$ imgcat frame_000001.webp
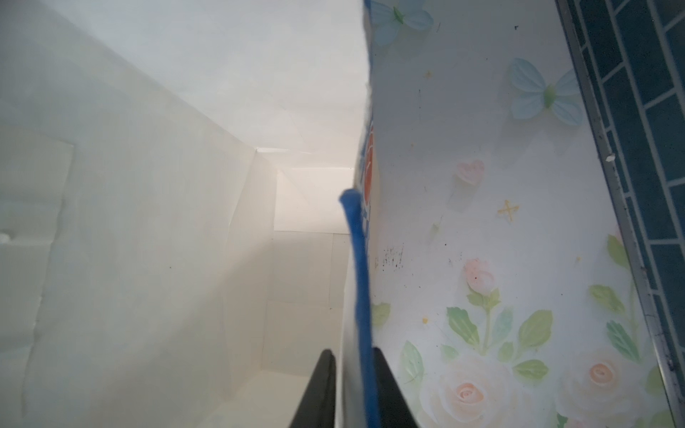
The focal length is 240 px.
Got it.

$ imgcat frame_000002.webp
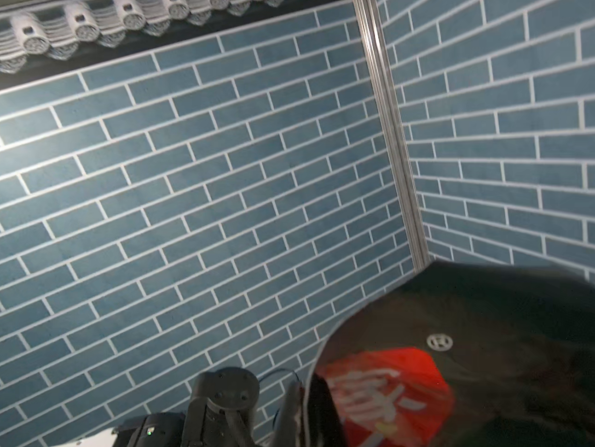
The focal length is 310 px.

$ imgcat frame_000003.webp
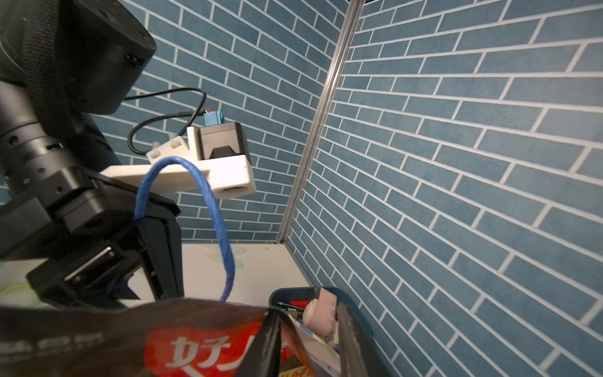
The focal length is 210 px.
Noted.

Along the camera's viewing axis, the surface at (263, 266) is 70.9 centimetres out.
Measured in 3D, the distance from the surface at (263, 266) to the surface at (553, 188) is 68.3 centimetres.
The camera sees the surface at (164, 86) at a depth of 54.0 centimetres.
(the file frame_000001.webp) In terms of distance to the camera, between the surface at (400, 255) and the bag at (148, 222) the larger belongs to the surface at (400, 255).
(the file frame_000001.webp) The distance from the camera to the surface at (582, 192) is 31.0 centimetres.
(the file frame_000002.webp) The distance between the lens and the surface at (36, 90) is 51.1 centimetres.
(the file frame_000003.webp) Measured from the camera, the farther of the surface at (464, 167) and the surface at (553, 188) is the surface at (464, 167).
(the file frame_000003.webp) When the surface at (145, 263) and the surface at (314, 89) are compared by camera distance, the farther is the surface at (314, 89).
